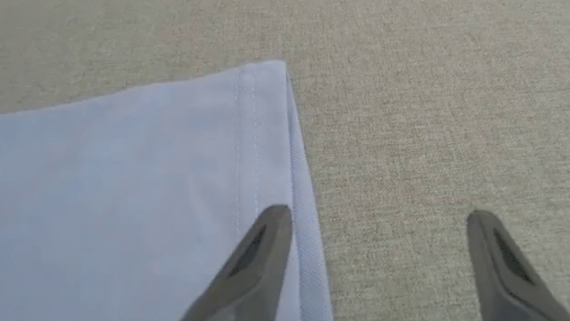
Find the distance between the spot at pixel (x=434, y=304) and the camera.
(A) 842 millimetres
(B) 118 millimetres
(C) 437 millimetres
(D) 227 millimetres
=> B
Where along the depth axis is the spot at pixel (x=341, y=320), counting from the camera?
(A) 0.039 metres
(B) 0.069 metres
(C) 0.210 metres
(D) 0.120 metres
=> D
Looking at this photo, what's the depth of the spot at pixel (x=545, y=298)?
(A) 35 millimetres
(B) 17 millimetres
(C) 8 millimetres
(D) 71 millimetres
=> D
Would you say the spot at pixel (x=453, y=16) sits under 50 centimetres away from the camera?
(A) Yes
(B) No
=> A
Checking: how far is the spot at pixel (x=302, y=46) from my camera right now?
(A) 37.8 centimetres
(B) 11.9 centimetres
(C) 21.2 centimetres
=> C
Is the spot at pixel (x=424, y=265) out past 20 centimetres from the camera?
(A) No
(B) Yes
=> A
